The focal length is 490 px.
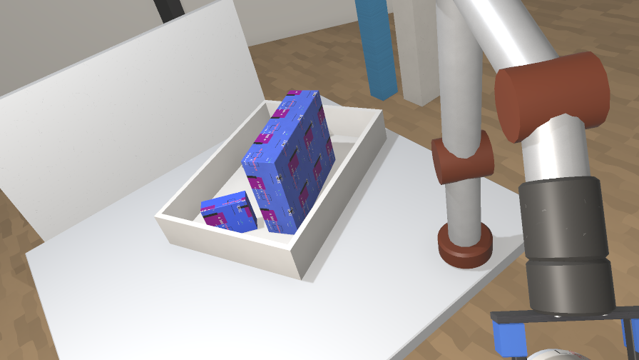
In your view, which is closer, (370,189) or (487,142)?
(487,142)

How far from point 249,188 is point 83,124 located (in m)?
0.599

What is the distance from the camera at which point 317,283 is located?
0.805m

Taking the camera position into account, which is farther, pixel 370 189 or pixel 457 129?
pixel 370 189

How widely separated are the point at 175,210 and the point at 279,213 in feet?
0.717

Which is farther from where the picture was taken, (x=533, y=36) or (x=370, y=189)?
(x=370, y=189)

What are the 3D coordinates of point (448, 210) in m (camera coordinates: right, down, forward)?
(0.191, 0.045, 0.726)

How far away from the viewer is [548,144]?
388 millimetres

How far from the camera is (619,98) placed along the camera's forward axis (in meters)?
2.134

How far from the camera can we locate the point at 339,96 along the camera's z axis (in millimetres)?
2654

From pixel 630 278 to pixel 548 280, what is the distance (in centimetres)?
135.3

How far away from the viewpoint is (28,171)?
4.257 ft

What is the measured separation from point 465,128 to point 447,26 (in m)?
0.138

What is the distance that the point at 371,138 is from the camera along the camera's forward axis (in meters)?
0.994

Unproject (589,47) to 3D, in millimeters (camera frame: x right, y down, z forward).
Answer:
(1374, -673, 2498)

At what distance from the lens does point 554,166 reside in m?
0.385

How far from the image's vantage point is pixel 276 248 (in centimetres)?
78.6

